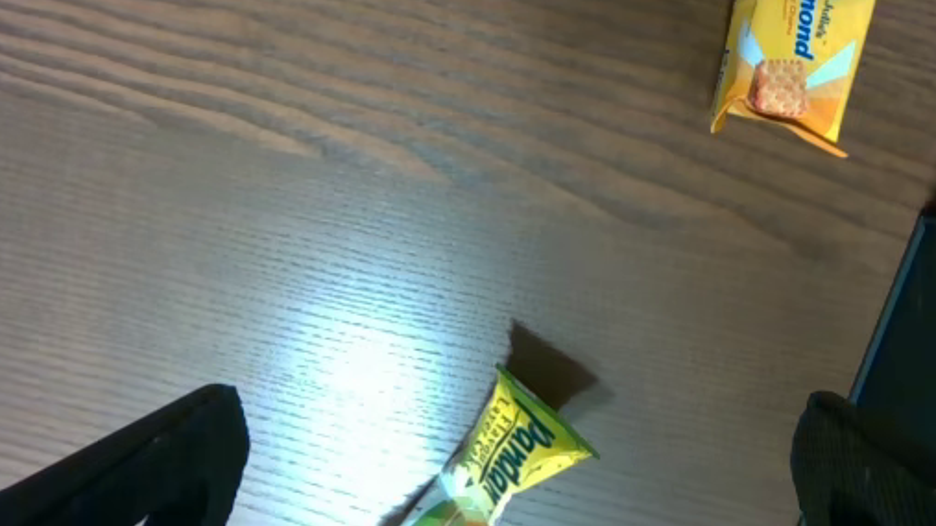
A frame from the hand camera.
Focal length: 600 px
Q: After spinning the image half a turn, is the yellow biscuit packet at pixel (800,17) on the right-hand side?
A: No.
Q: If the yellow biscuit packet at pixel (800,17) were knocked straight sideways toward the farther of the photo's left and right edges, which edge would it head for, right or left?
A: Left.
